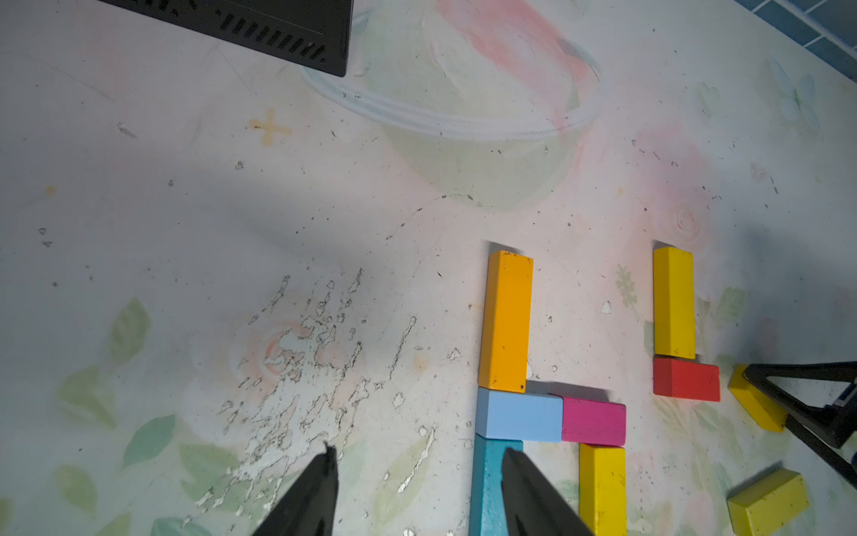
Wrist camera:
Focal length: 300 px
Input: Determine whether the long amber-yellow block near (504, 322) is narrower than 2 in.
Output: yep
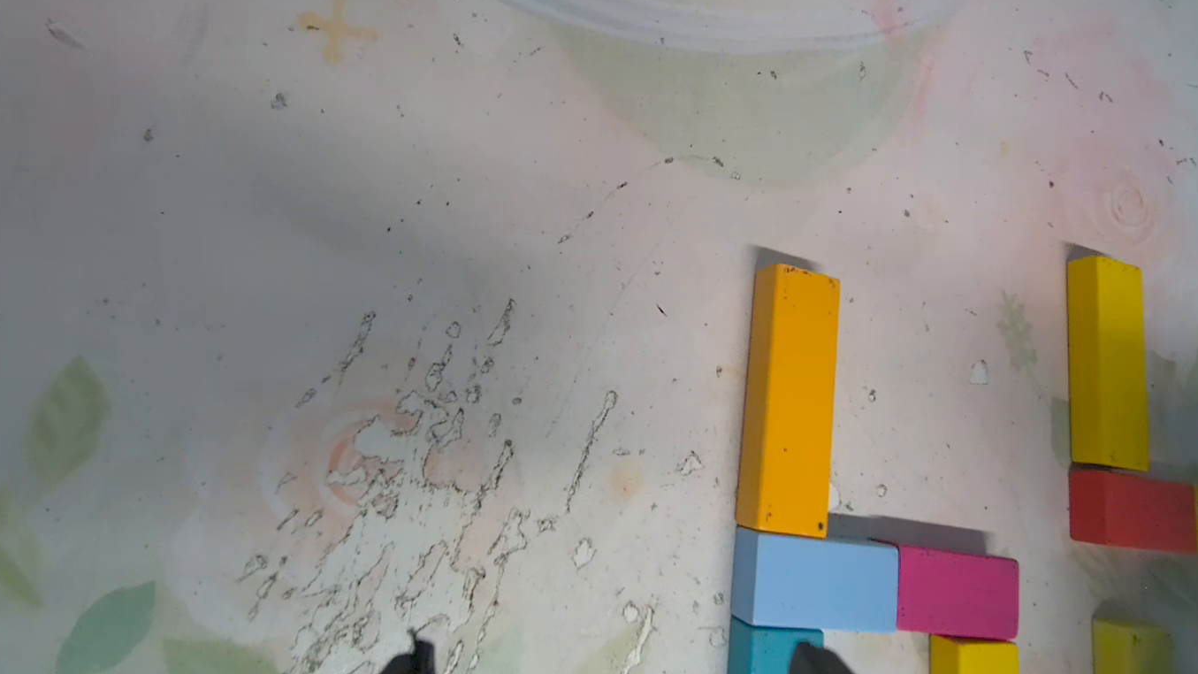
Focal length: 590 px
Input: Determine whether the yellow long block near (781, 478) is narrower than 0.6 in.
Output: nope
